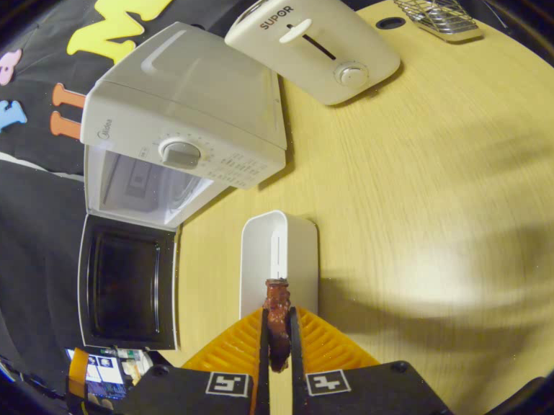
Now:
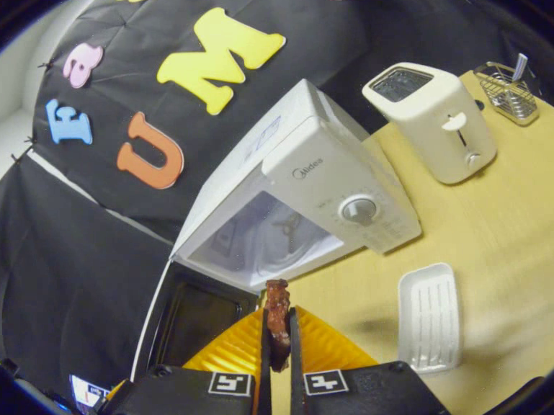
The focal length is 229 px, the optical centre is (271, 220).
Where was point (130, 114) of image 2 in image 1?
[51, 87]
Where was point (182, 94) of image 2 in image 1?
[90, 57]
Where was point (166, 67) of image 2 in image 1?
[73, 41]
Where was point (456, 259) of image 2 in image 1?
[322, 200]
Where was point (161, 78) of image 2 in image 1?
[70, 51]
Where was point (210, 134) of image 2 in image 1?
hidden
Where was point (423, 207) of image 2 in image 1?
[301, 134]
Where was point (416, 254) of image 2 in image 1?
[284, 189]
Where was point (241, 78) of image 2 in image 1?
[140, 30]
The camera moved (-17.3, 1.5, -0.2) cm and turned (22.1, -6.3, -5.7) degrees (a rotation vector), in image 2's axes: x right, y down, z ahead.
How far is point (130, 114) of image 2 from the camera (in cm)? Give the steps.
Match in image 1: (51, 87)
Lens distortion: too large to triangulate
Depth by eye ≈ 62.7 cm
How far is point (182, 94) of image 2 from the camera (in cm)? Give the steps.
Match in image 1: (90, 57)
Lens distortion: too large to triangulate
Depth by eye ≈ 60.0 cm
